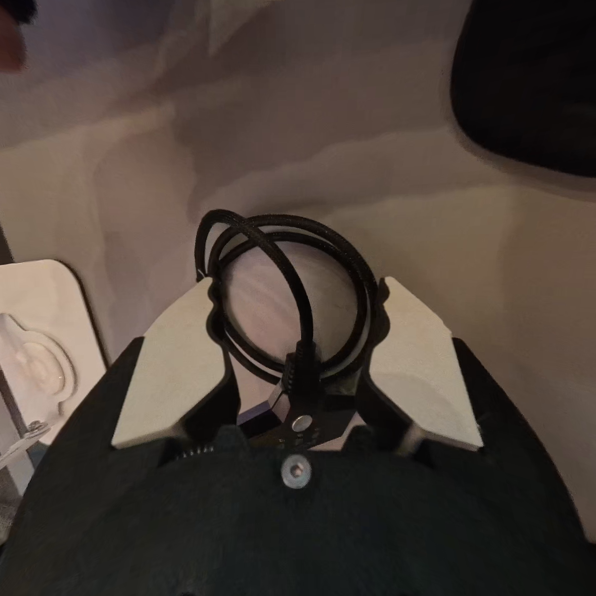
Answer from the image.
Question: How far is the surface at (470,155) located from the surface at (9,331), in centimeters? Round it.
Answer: Approx. 45cm

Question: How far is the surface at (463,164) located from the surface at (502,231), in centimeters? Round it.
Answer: Approx. 5cm

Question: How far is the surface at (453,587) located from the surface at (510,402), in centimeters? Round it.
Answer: Approx. 5cm

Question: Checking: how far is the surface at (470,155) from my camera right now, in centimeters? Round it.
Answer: Approx. 14cm

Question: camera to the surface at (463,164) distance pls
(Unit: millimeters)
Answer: Approx. 145mm

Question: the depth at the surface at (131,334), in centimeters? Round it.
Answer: Approx. 24cm

